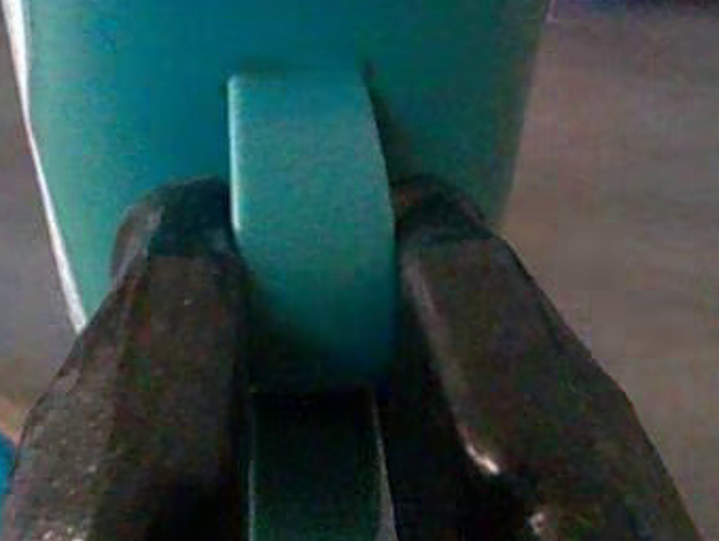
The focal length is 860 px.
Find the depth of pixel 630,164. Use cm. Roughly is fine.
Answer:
27
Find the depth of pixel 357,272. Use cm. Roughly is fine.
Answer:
7
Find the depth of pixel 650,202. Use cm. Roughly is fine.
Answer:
25
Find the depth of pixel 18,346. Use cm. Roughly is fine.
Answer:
20
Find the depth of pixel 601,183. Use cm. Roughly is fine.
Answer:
26
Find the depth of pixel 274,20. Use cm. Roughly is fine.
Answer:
8
